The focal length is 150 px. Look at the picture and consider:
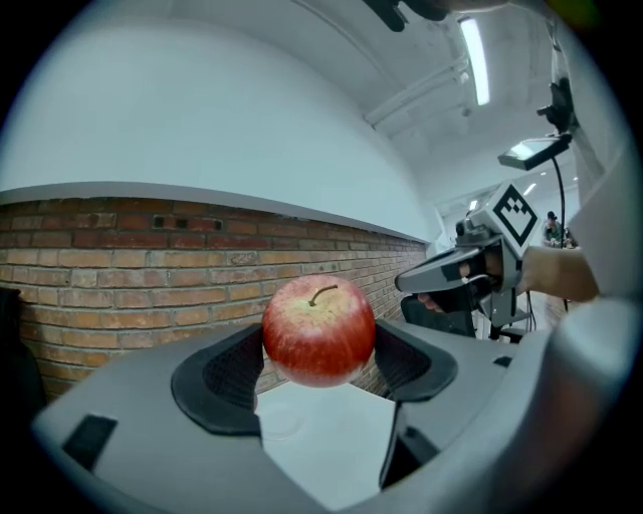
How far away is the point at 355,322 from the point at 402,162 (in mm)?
2869

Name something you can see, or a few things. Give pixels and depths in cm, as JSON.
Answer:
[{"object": "apple", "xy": [317, 330], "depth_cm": 6.6}]

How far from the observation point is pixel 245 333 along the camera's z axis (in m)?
0.066

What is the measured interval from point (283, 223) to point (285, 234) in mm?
48

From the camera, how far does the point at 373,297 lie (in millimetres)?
973

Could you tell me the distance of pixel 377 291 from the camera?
1023 mm

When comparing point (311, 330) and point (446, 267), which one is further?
point (446, 267)

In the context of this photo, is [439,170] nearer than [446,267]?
No

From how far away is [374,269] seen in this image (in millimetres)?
1046

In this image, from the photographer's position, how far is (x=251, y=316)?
1.534 ft

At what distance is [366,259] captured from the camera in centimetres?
99.2

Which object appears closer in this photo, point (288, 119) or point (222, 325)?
point (222, 325)

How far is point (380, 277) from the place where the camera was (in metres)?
1.085

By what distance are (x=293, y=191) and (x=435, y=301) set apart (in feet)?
1.662

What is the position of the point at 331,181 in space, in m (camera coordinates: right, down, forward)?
(0.049, -0.344, 0.663)

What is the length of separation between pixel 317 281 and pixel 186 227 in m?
0.508

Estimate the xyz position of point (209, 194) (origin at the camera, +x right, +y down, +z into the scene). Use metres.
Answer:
(-0.302, -0.165, 0.343)

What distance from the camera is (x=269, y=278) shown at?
539 mm
